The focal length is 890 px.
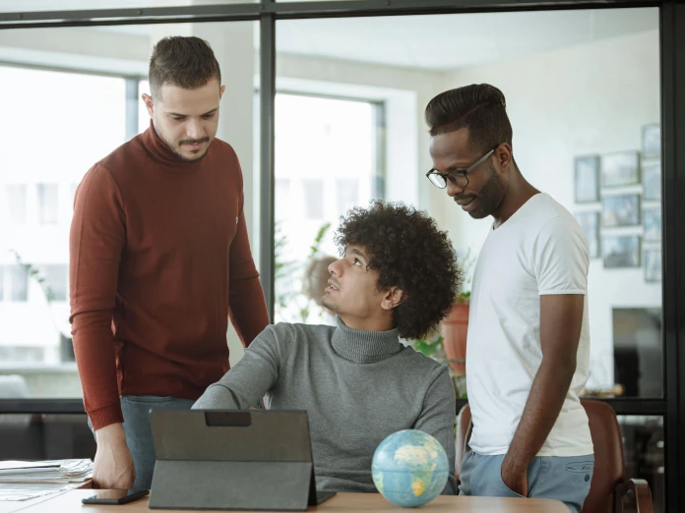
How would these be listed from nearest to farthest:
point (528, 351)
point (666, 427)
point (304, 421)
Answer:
point (304, 421), point (528, 351), point (666, 427)

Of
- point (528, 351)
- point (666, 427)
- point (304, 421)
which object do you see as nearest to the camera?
point (304, 421)

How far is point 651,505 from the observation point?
2.38 meters

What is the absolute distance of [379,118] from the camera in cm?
350

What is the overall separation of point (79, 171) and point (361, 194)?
1.16 metres

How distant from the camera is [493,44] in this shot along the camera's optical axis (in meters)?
3.45

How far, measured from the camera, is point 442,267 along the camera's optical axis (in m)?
2.27

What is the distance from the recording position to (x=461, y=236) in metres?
3.39

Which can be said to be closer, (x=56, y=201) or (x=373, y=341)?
(x=373, y=341)

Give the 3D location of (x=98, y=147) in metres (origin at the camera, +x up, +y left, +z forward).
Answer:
(0.44, 0.99, 3.58)

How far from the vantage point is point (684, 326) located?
326cm

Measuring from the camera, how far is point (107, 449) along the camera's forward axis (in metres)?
2.15

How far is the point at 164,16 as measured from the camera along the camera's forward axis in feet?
11.4

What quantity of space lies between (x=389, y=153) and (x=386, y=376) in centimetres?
151

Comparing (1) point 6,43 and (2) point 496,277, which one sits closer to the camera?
(2) point 496,277

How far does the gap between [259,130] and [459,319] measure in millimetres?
1060

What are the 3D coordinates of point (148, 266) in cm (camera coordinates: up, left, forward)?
(-3, 52, 238)

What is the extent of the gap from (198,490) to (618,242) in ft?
7.24

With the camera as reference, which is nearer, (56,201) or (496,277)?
(496,277)

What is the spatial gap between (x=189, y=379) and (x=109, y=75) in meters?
1.68

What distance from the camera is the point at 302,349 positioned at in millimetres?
2187

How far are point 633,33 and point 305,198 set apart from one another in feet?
4.54

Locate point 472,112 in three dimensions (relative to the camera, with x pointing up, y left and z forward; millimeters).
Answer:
(368, -333, 2268)
